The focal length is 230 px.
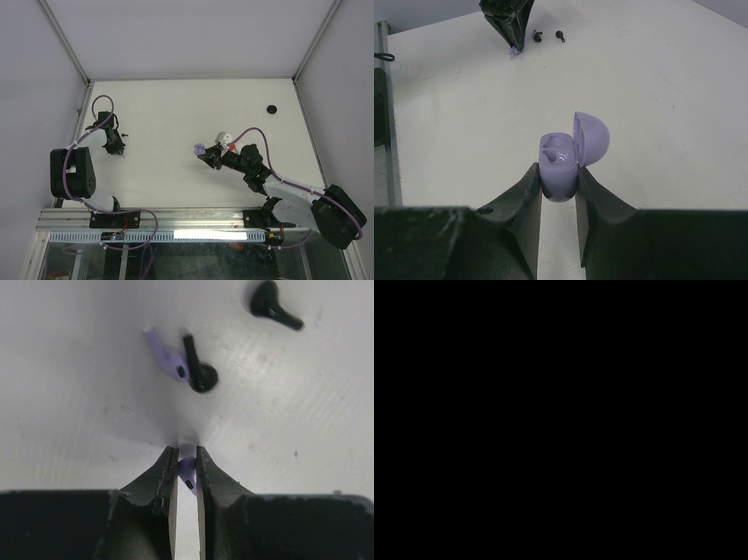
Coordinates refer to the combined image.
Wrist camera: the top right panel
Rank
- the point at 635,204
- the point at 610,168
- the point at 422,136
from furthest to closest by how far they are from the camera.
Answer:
the point at 422,136 → the point at 610,168 → the point at 635,204

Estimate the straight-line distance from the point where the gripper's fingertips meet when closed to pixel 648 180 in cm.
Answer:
18.3

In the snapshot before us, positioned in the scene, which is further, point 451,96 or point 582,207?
point 451,96

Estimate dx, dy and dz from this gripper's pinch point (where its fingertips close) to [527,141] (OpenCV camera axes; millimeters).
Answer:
(-49, -18, 183)

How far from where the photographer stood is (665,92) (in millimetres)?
380

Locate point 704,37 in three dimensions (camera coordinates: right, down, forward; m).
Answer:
(0.299, -0.218, 0.469)

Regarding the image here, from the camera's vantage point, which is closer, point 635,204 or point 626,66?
point 635,204

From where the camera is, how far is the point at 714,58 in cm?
42.7

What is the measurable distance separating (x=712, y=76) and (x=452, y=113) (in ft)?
1.480

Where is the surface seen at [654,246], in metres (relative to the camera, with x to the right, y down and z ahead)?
(0.014, 0.016, 0.035)

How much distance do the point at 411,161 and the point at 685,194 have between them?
1.215 ft

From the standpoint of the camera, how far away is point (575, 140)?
0.429 ft

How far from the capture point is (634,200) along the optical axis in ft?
0.904

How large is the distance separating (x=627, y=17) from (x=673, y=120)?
1.035 feet

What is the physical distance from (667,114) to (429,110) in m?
0.387

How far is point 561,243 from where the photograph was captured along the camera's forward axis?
251 mm

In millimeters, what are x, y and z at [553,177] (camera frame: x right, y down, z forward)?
(-4, 18, 116)

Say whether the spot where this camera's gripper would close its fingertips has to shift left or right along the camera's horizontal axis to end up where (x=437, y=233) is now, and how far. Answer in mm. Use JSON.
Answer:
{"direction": "left", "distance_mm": 16}

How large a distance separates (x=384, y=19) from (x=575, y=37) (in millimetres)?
487

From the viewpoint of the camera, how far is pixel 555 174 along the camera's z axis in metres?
0.115

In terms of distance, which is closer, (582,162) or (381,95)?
(582,162)

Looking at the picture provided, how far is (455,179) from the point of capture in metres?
0.301

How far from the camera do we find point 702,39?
46.4 cm

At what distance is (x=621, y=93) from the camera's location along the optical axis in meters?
0.382

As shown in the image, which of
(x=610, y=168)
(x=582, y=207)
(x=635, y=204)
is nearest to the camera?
(x=582, y=207)

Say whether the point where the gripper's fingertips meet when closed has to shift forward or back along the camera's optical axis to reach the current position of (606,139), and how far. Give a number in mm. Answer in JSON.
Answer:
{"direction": "back", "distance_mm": 28}

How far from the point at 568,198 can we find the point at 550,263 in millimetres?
150
